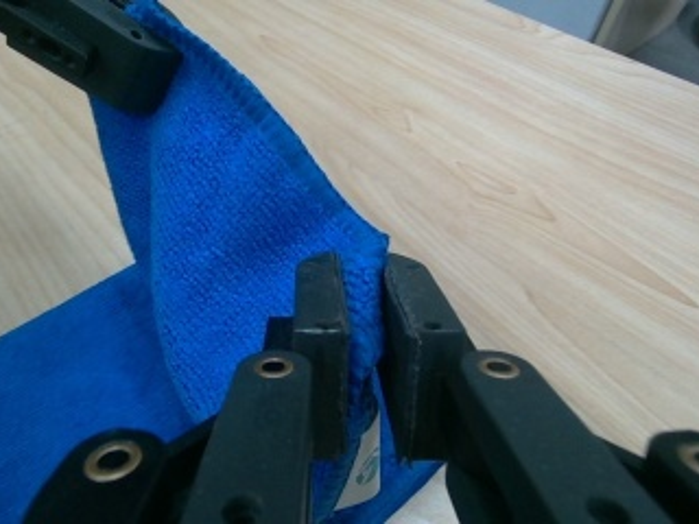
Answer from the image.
Prompt: Estimate depth: the cloth at pixel (226,219).
Response: 116 mm

Prompt: Estimate depth: the spot at pixel (51,177).
Response: 254 mm

Prompt: Estimate depth: the spot at pixel (337,46).
Response: 356 mm

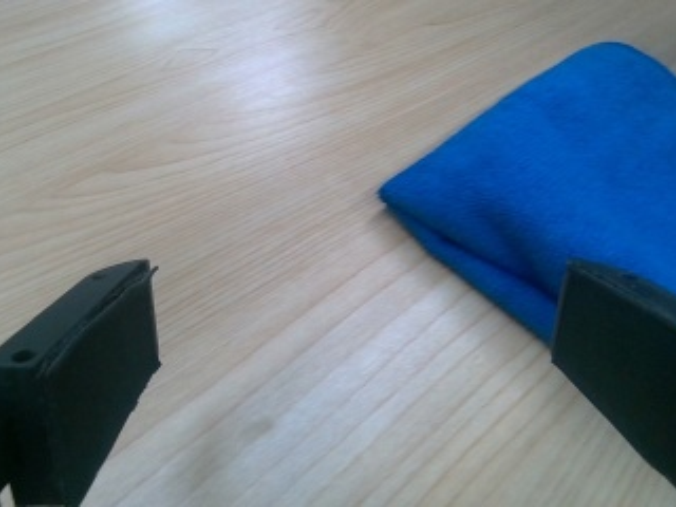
Prompt: Estimate depth: the blue cloth at pixel (596,199).
Response: 169 mm

Prompt: Estimate depth: the spot at pixel (199,252).
Response: 165 mm

Prompt: Estimate depth: the spot at pixel (322,237).
Response: 174 mm

